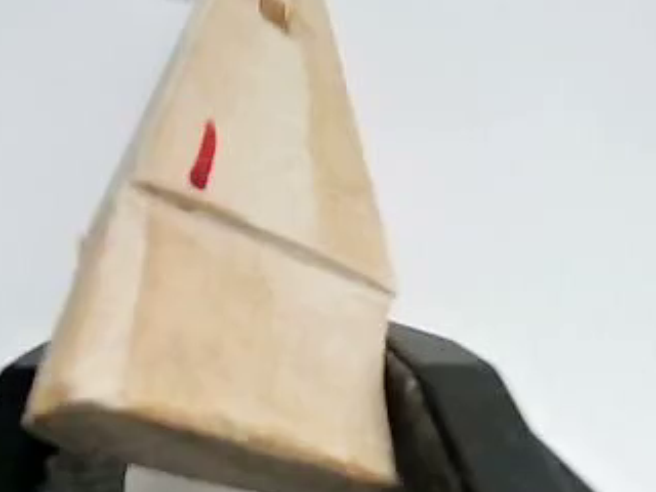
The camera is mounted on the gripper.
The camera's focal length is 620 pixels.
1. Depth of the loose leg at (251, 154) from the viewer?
Approximately 10.3 cm.
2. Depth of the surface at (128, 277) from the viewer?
Approximately 6.8 cm.
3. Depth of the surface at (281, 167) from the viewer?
Approximately 10.5 cm.
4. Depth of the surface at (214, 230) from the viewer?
Approximately 8.2 cm.
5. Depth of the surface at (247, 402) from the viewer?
Approximately 6.5 cm.
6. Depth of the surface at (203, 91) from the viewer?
Approximately 11.1 cm.
